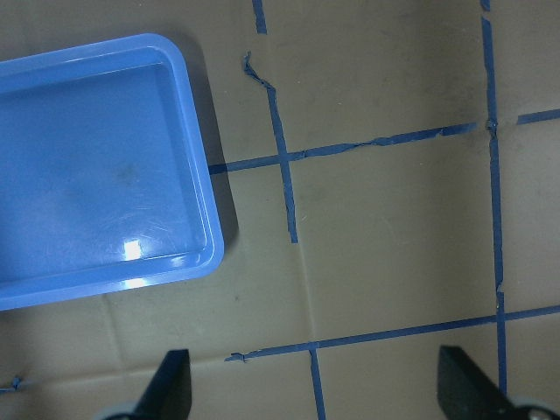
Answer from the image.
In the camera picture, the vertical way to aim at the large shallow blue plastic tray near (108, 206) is up.
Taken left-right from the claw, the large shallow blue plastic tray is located 8.5 inches left.
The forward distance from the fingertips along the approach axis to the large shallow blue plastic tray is 12.6 inches.
